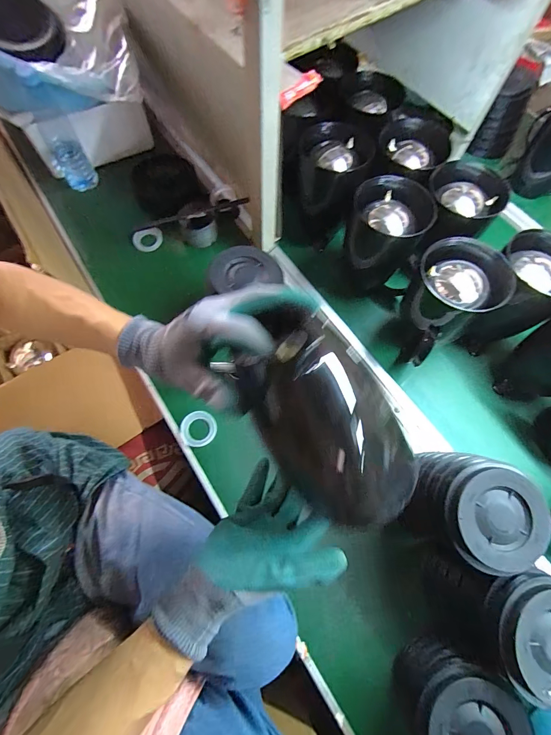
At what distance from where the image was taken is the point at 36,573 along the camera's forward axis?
0.372 m

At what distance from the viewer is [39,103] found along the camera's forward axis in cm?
61.9

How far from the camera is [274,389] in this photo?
0.262m

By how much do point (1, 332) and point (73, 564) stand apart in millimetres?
530

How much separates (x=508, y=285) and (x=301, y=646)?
579 millimetres

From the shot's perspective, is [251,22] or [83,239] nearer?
[251,22]

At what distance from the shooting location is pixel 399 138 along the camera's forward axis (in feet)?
1.971

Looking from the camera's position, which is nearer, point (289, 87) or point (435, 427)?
point (289, 87)

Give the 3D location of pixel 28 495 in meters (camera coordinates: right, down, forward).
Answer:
(-0.307, 0.159, 0.408)

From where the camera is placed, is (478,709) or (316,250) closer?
(478,709)

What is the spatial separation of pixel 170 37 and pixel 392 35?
1.583 ft

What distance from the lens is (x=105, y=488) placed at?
45.9cm

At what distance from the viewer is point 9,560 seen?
13.41 inches

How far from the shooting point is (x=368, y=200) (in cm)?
57.8

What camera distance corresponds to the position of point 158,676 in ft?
0.876

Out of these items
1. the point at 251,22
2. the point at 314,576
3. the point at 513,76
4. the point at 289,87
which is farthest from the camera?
the point at 513,76

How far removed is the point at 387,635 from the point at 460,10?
110.5cm

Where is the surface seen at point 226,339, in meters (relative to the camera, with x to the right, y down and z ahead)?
(-0.040, -0.022, 0.267)

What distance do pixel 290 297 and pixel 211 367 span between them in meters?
0.090

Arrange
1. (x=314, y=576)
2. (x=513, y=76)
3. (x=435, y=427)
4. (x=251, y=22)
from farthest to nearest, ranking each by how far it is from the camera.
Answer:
(x=513, y=76) > (x=435, y=427) > (x=251, y=22) > (x=314, y=576)

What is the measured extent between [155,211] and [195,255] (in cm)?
12.8

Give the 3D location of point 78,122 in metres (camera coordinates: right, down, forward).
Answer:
(-0.437, -0.543, 0.730)

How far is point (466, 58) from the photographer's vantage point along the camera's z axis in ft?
2.253
